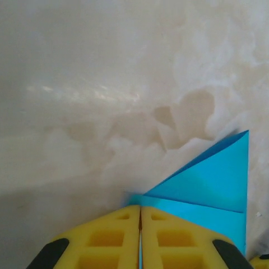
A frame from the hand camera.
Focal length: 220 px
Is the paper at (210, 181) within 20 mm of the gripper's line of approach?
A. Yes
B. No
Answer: B. No
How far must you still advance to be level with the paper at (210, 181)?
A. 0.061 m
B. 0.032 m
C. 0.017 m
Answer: B. 0.032 m
